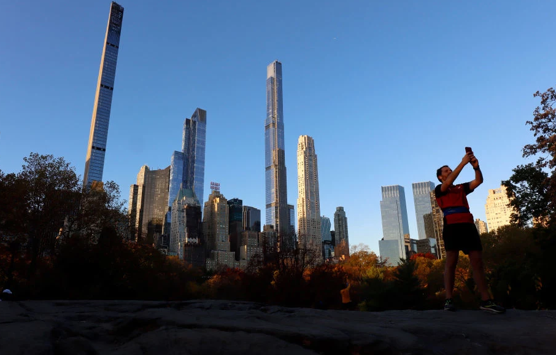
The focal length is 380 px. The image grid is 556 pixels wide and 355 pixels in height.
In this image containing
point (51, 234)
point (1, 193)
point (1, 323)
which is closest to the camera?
point (1, 323)

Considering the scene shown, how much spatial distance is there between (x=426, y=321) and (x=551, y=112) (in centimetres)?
2018

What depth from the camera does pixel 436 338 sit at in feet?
10.8

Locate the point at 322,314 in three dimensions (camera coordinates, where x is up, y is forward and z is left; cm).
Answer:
(-167, 459, -54)

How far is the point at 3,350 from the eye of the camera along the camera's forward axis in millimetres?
2522

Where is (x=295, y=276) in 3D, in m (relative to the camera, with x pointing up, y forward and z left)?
(-6.89, 26.42, -1.23)

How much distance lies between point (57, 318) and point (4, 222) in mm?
27425

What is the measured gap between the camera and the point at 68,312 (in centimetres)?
436

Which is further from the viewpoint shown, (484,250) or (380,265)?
(380,265)

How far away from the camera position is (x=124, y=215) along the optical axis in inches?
1299

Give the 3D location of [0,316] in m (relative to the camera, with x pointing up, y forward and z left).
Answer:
(-1.36, 3.75, 2.71)

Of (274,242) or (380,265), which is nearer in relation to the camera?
(274,242)

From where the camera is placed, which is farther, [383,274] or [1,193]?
[383,274]

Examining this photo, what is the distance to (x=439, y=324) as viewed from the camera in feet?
12.7

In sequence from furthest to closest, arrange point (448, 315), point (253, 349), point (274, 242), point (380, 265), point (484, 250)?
point (380, 265) → point (484, 250) → point (274, 242) → point (448, 315) → point (253, 349)

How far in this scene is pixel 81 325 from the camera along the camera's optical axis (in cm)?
358

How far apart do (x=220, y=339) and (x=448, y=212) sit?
4157 mm

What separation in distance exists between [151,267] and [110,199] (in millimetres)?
6916

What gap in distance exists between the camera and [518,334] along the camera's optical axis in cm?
336

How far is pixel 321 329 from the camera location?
352cm

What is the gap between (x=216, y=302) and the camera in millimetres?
5509

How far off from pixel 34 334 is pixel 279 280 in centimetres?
2464

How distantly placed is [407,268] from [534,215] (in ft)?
25.7
